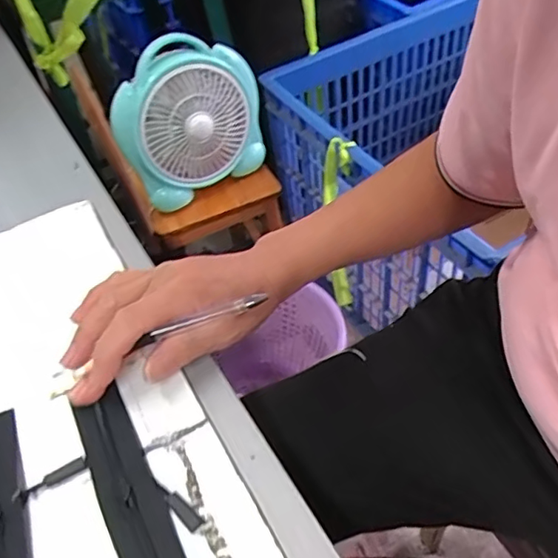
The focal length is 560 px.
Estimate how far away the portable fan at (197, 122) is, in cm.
90.3
